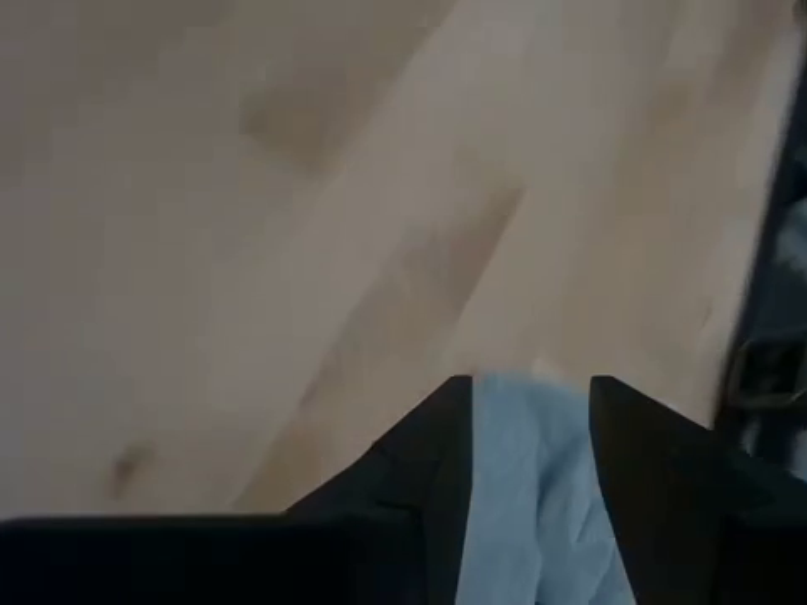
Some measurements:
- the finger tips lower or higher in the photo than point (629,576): Higher
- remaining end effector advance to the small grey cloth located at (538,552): 9.1 centimeters
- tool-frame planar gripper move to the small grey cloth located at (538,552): Right by 1.3 centimeters and down by 12.7 centimeters
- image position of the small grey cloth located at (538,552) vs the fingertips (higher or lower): Lower
